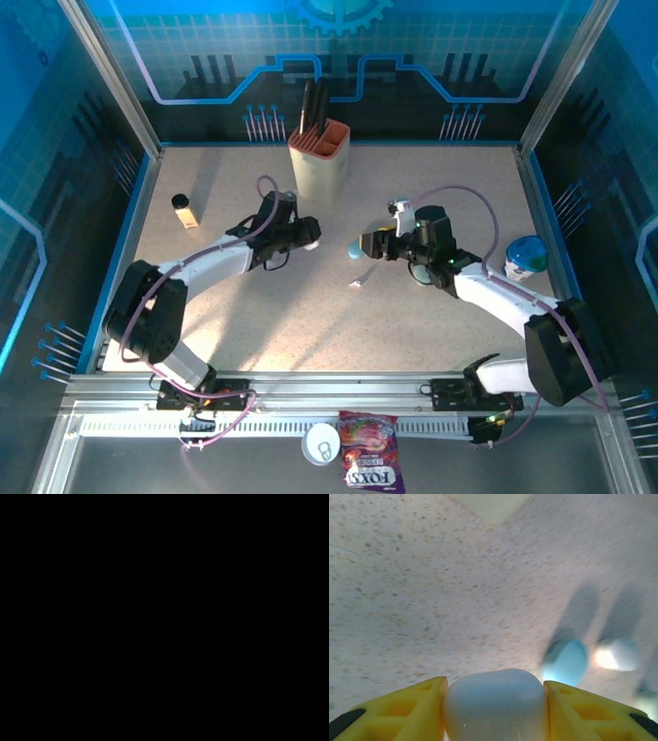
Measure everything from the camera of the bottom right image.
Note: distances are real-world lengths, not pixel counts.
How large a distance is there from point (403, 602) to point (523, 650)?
12.8 centimetres

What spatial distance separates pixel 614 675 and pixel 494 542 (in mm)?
242

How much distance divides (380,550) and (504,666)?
155 mm

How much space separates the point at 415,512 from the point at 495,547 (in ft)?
0.277

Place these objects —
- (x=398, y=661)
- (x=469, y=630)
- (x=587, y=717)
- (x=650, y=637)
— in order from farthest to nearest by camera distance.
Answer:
(x=650, y=637) > (x=469, y=630) > (x=398, y=661) > (x=587, y=717)

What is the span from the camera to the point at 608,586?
29.7 centimetres

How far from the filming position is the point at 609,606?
0.292m

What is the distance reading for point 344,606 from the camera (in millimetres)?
151

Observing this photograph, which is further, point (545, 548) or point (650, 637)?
point (650, 637)

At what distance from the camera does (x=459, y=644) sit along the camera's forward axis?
0.612 feet

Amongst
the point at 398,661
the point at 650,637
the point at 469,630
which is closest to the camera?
the point at 398,661

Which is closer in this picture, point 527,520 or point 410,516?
point 410,516

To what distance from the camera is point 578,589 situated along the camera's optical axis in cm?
26.7

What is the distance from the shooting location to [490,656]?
19.9 centimetres

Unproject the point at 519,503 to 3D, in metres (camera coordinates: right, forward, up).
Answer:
(0.025, 0.192, 0.109)

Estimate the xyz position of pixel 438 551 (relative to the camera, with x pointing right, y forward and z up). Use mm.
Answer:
(-52, 189, 62)

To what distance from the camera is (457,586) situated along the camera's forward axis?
19.3cm

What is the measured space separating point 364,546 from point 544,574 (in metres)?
0.187

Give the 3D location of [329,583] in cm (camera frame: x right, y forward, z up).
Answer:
(-12.3, 14.9, 2.5)

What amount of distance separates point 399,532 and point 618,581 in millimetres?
310

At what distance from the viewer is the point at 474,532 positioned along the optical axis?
0.684 feet

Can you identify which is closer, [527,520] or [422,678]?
[422,678]

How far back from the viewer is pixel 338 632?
0.147 meters
